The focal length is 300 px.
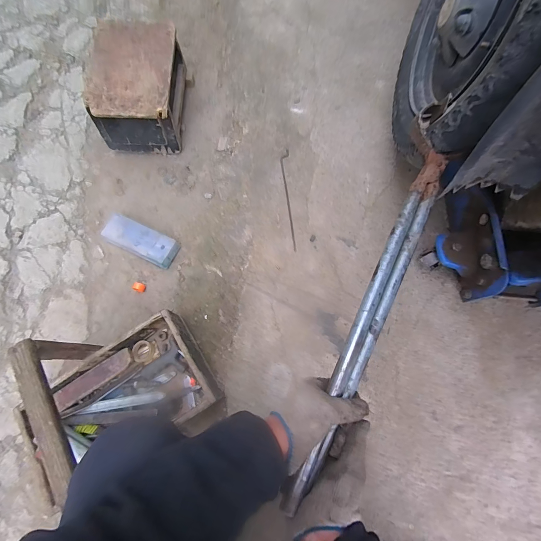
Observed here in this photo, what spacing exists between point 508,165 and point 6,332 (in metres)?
1.175

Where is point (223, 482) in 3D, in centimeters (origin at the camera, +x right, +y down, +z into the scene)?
(-5.1, 22.7, 31.7)

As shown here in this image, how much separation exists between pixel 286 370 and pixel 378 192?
1.703ft

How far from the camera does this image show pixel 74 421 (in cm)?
67.3

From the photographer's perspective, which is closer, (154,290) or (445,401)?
(445,401)

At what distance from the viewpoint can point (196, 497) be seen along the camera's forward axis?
0.300 meters

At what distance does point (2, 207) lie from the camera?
2.849 feet

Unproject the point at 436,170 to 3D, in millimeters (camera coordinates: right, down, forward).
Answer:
(276, -167, 491)

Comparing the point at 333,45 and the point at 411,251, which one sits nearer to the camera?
the point at 411,251

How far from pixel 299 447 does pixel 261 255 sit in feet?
1.584

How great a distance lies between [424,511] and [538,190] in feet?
2.314

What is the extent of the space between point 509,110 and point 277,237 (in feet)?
1.674

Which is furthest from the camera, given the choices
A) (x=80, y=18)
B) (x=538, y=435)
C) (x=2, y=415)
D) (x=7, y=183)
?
(x=80, y=18)

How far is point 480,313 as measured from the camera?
711 millimetres

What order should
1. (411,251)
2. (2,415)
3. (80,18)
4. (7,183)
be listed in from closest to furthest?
(411,251)
(2,415)
(7,183)
(80,18)

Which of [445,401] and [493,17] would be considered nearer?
[493,17]

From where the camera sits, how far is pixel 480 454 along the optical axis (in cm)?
63.5

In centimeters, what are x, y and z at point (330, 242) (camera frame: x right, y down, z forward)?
(15.3, -7.1, 75.5)

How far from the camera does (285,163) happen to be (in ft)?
2.725

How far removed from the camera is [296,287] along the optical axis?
2.405 ft

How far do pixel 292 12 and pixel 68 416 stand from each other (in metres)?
1.371

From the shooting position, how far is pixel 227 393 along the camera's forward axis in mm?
689

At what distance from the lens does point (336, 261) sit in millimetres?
736
